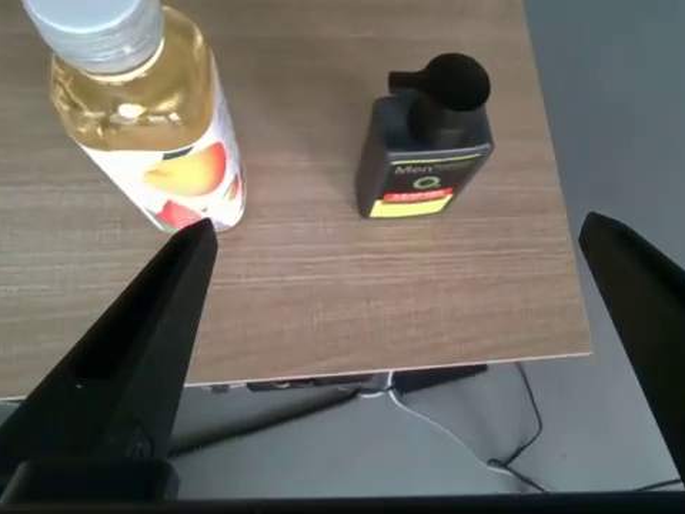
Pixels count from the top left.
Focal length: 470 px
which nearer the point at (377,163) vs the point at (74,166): point at (377,163)
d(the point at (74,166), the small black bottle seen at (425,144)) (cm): 24
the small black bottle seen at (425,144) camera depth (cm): 25
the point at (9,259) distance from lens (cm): 31
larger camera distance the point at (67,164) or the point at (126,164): point at (67,164)
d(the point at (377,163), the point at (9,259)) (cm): 25
